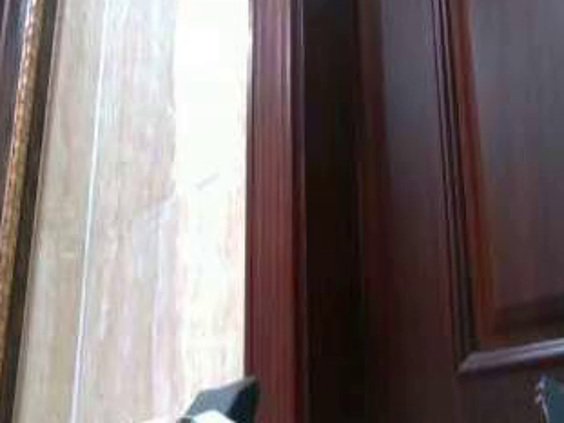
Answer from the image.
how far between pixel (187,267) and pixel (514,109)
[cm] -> 41.6 cm
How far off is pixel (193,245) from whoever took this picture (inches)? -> 29.9 in
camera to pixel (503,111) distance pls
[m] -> 0.586 m
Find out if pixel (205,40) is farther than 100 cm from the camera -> no
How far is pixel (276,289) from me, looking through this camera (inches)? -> 23.5 in
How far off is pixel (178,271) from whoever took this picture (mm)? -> 771 mm
